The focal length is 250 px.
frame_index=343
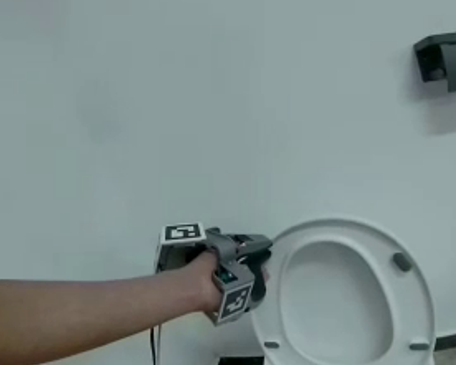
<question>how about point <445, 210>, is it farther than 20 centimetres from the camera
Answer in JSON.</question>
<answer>{"estimate": true}</answer>
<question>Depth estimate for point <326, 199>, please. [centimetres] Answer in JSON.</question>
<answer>{"estimate_cm": 70.5}</answer>
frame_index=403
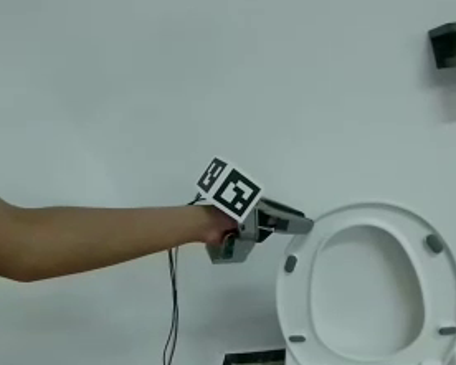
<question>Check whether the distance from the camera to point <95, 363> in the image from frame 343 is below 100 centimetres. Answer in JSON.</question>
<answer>{"estimate": true}</answer>
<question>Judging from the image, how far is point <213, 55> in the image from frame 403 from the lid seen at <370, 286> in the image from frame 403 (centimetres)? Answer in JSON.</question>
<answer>{"estimate_cm": 67.6}</answer>
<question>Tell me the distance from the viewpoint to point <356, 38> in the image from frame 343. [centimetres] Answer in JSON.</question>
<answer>{"estimate_cm": 58.0}</answer>
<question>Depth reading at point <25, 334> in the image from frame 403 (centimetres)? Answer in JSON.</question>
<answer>{"estimate_cm": 40.7}</answer>
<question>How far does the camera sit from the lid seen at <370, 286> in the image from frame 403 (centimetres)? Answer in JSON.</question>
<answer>{"estimate_cm": 44.9}</answer>
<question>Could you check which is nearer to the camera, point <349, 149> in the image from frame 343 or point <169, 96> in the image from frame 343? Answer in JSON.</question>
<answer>{"estimate": "point <349, 149> in the image from frame 343"}</answer>
